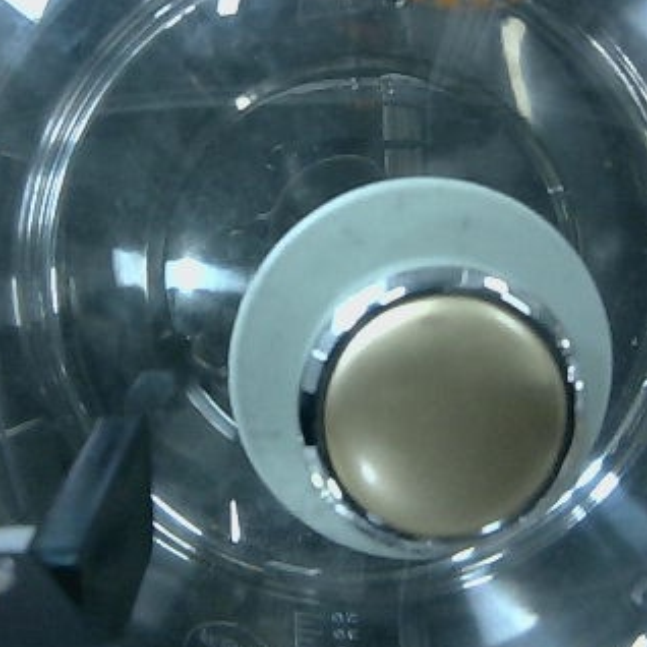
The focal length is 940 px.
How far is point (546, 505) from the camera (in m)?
0.13
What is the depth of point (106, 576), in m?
0.12
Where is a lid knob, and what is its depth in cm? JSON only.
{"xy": [448, 416], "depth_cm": 12.5}
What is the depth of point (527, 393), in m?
0.12
